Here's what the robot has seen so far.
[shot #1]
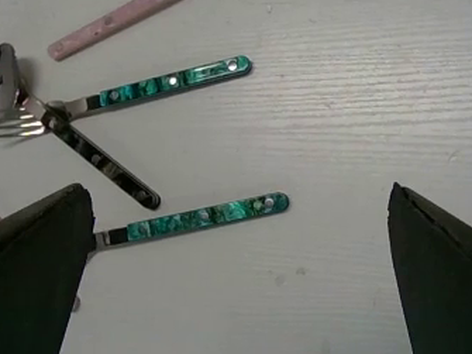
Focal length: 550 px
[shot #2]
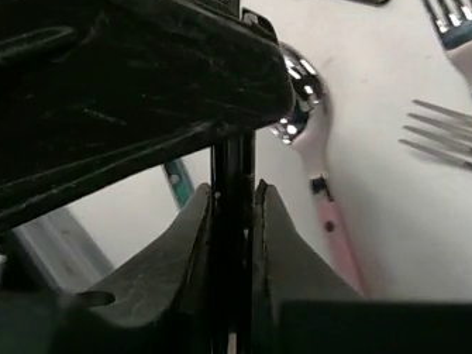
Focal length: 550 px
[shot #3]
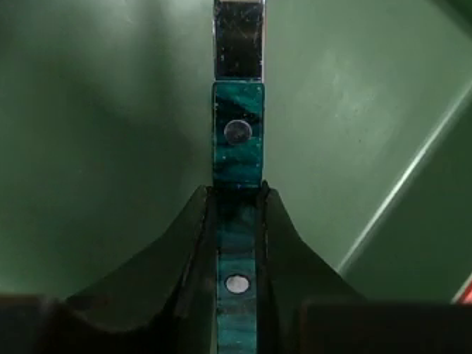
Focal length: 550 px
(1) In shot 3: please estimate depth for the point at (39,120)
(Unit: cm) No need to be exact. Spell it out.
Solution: Nineteen centimetres
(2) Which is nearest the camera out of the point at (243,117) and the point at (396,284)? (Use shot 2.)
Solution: The point at (243,117)
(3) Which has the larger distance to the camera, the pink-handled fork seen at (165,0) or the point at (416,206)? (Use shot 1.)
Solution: The pink-handled fork seen at (165,0)
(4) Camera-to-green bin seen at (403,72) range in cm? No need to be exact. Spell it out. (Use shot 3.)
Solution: Twenty-three centimetres
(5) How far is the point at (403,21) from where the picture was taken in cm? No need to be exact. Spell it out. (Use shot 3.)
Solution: Twenty-two centimetres
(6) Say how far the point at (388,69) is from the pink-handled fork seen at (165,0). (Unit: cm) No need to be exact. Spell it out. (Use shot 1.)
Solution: Seventeen centimetres
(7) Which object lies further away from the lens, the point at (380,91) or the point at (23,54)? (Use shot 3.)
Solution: The point at (380,91)
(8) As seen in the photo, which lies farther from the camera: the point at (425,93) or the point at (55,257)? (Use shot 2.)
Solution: The point at (55,257)
